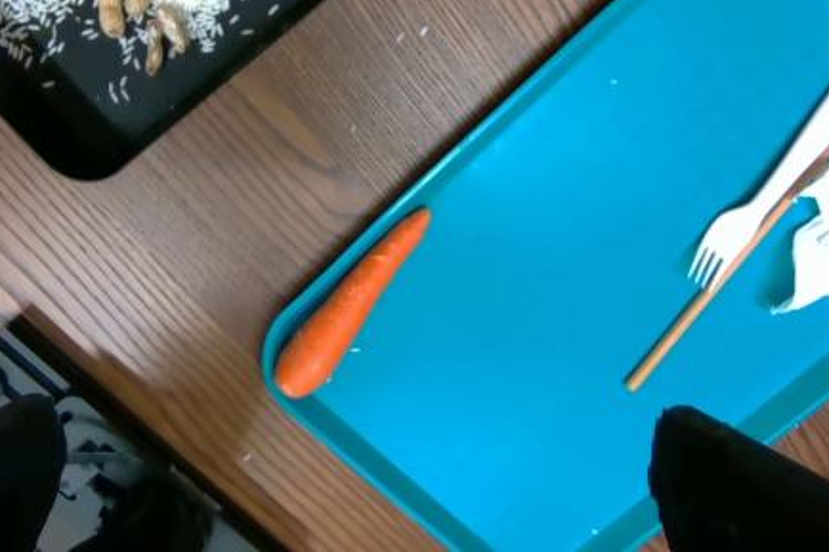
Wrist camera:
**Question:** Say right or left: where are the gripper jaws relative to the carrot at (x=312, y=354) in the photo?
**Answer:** right

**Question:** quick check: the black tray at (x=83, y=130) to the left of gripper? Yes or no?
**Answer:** yes

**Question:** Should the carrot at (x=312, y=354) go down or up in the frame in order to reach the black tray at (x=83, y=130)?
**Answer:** up

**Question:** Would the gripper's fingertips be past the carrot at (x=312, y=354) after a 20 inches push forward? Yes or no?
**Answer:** yes

